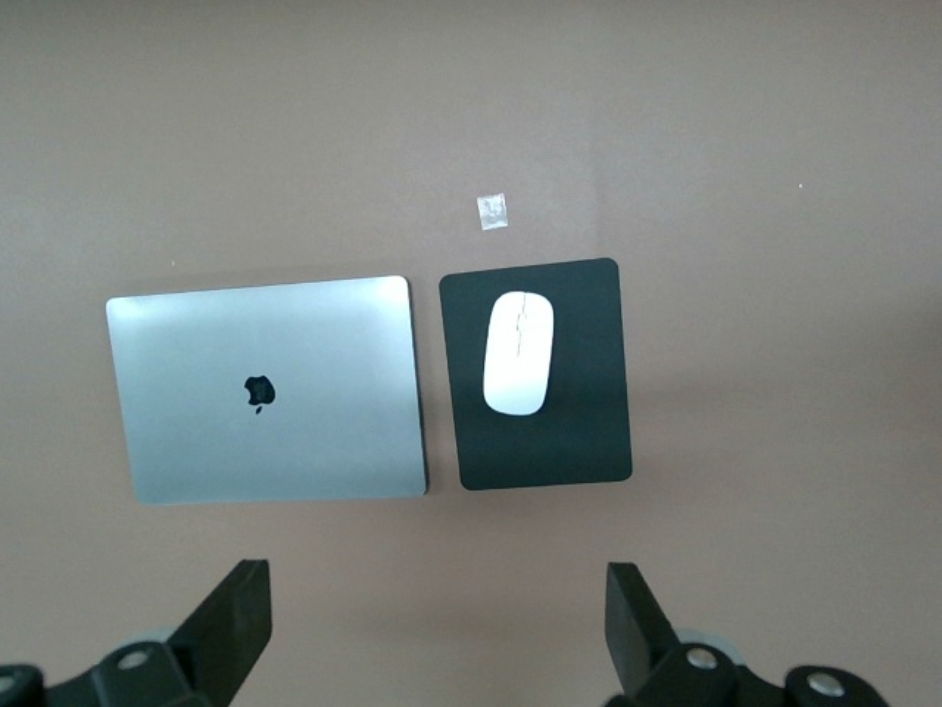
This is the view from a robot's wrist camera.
> Would the tool's pointing direction hit within 3 cm of the mouse @ (518, 354)? Reply YES or NO.
NO
> How far past the fingertips, in the pointing direction, is the mouse @ (518, 354) (cm)? Leave out the unit.
34.9
